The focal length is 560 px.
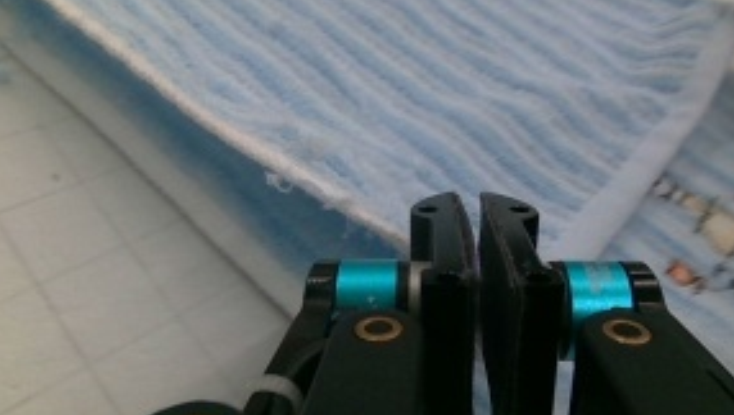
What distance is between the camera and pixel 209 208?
0.15 meters

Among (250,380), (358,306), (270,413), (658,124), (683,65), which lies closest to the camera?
(270,413)

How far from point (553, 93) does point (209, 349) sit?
0.16 metres

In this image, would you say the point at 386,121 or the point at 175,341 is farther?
the point at 386,121

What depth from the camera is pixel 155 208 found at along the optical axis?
147 mm

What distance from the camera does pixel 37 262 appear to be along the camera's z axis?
0.431 ft

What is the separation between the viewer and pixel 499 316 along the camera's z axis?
0.273ft

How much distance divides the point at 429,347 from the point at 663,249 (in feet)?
0.44

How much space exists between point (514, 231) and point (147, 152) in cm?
11.2

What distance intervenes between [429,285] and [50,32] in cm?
15.5

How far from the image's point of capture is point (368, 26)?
0.23 metres

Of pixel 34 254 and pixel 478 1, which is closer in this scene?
pixel 34 254

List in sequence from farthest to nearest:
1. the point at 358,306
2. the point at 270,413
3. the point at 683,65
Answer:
the point at 683,65 → the point at 358,306 → the point at 270,413

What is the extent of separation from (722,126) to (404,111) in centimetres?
15.6

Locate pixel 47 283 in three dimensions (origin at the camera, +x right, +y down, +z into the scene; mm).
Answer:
(-71, 17, 129)

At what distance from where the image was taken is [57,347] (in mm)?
120

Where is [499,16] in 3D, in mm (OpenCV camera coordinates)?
(61, -89, 254)

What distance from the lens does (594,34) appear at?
0.846 feet

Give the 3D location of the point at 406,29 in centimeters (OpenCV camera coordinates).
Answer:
(1.7, -7.4, 23.0)

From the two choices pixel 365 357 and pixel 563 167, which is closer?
pixel 365 357

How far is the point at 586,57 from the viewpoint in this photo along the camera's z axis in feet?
0.80

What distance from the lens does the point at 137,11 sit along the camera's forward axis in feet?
0.65

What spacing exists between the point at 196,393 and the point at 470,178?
10.1cm
